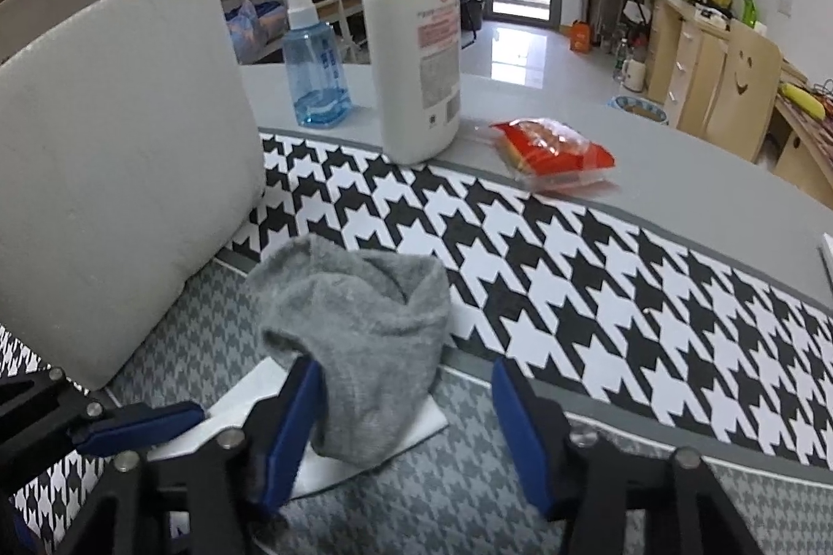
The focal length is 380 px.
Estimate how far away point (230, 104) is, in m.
0.168
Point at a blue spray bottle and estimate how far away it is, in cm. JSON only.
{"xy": [316, 60], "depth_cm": 25.6}
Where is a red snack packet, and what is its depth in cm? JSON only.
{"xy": [552, 152], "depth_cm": 20.8}
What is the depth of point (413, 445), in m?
0.135
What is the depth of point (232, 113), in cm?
17.2
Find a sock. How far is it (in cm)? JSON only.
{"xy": [368, 342], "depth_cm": 13.0}
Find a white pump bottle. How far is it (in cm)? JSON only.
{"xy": [414, 35], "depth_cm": 17.8}
